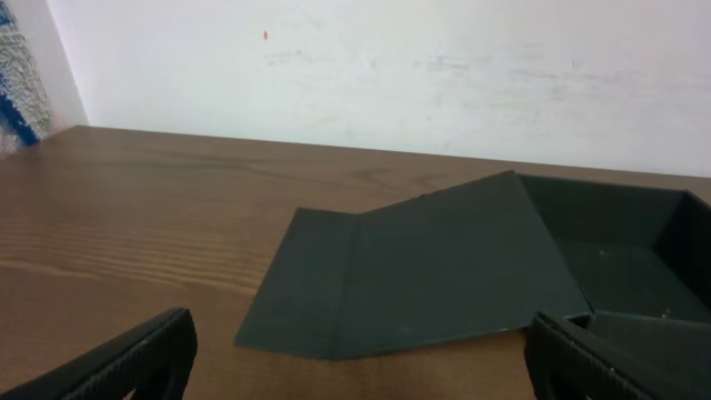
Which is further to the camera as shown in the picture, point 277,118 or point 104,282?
point 277,118

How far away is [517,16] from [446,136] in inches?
7.87

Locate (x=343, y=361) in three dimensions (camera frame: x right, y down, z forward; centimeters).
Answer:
(-1.1, 12.1, 27.2)

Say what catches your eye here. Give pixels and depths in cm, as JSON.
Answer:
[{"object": "lid", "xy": [422, 267], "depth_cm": 33.4}]

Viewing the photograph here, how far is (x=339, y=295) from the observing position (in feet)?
1.08

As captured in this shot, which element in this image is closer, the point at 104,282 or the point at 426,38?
the point at 104,282

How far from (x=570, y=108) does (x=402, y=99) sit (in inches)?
10.64

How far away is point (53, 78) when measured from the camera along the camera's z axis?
598 mm

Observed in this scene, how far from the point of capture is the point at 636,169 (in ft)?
2.05

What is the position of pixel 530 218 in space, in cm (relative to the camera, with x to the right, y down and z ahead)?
(15.7, 1.6, 32.8)

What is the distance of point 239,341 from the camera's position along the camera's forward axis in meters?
0.28

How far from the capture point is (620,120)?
0.58m

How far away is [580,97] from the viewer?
56.7cm

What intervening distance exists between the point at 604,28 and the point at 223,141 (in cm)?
61.8

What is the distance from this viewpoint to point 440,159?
609mm

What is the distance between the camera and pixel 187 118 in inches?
24.53

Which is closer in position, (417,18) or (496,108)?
(417,18)

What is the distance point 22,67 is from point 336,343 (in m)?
0.64
